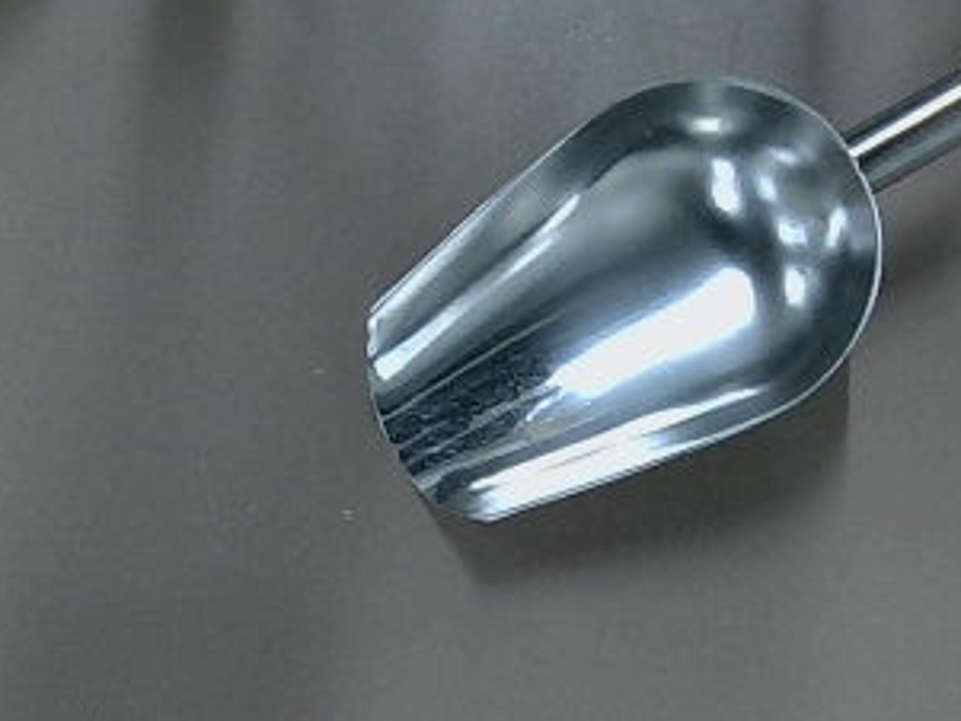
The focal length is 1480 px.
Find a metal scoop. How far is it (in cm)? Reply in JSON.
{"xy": [665, 279], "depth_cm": 40.8}
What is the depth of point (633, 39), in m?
0.446
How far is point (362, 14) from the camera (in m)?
0.448
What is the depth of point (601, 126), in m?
0.403
